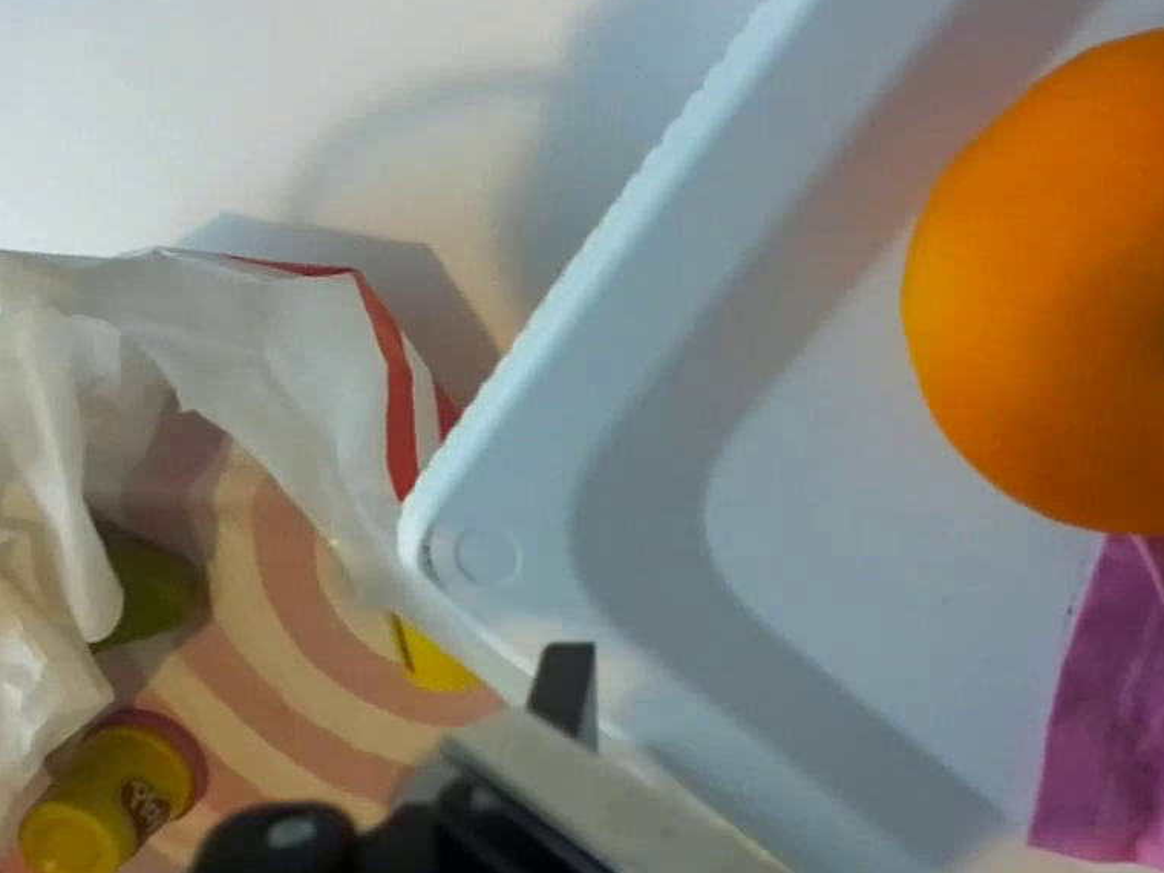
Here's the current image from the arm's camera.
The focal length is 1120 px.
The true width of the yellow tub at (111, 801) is 1.6 inches.
